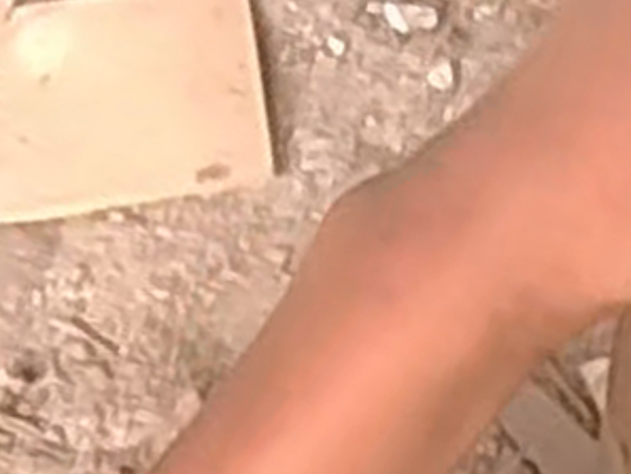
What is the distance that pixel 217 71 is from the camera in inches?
32.88

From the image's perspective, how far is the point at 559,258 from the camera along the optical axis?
0.273 m

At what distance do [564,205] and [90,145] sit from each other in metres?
0.581

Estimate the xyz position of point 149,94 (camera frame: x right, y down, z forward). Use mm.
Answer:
(-79, -70, 833)

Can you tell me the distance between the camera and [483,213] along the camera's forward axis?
28.0cm

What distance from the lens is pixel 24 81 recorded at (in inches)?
32.97

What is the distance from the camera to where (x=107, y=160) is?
0.829 m

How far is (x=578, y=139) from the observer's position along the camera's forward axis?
0.266m

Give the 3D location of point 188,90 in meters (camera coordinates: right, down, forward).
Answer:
(-0.061, -0.072, 0.833)

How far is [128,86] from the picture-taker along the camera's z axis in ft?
2.735

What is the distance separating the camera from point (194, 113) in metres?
0.831

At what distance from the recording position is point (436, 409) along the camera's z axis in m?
0.288

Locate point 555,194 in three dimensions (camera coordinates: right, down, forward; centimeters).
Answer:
(3.9, -0.7, 27.0)
